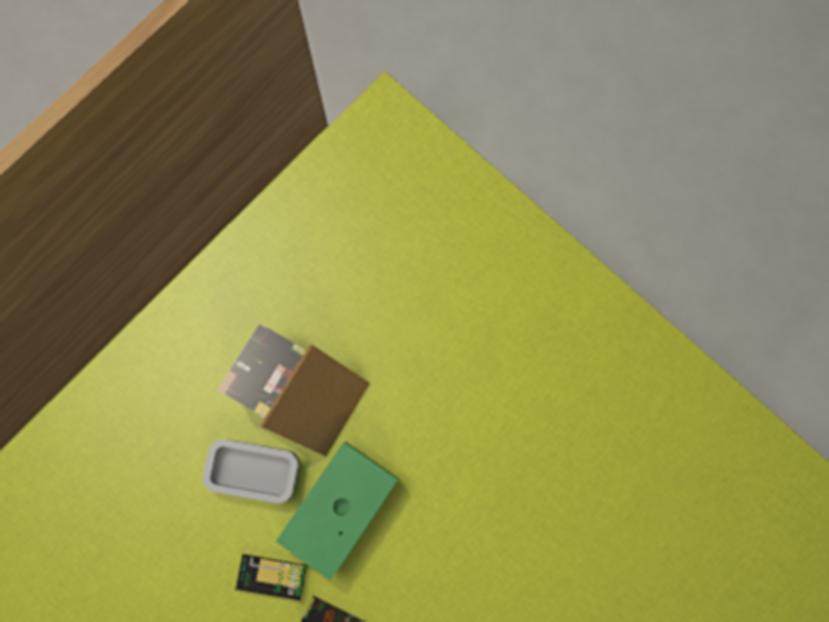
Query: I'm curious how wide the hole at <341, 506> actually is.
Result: 19 mm
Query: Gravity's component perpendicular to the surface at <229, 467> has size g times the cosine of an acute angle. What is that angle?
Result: 0 deg
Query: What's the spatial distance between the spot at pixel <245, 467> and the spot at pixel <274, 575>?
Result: 126 mm
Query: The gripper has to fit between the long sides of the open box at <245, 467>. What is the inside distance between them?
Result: 44 mm
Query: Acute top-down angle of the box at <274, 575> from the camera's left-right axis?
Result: 10 deg
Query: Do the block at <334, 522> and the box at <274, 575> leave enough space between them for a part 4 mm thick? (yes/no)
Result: yes
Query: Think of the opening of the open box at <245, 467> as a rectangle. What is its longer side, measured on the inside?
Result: 88 mm
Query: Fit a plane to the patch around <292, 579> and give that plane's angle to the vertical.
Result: 90 deg
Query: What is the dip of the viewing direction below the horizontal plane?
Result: 81 deg
